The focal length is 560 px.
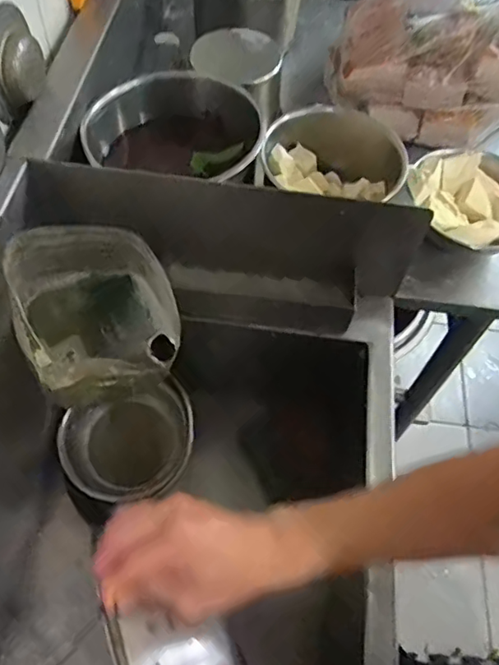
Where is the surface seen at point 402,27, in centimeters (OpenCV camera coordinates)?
(18.3, -36.6, 66.5)

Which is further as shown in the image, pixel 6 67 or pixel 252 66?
pixel 252 66

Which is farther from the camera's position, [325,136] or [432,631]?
[432,631]

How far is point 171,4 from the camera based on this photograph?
3.047 feet

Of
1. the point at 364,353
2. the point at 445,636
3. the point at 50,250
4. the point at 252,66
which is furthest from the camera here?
the point at 445,636

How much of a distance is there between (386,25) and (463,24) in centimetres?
8.9

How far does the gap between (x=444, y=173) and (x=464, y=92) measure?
0.116 metres

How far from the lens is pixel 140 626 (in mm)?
400

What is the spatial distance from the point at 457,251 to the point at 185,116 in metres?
0.355

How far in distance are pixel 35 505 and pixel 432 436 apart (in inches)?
45.06

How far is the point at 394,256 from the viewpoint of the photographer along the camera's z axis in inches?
23.00

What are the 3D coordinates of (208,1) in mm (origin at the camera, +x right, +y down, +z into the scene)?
(-62, -496, 817)

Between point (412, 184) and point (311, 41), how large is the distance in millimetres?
450

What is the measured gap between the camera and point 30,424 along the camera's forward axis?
644 mm

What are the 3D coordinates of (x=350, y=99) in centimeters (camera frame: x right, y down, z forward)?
(13.8, -31.9, 76.2)

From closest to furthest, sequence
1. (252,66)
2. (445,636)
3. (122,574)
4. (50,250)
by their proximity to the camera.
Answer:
1. (122,574)
2. (50,250)
3. (252,66)
4. (445,636)

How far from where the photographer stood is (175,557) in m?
0.386

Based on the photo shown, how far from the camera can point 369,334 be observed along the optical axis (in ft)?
2.037

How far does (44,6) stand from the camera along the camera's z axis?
0.597 meters

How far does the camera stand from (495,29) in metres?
0.707

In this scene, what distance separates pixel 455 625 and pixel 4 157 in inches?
51.78

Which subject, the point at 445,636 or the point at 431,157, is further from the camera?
the point at 445,636

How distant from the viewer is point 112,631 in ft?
1.307
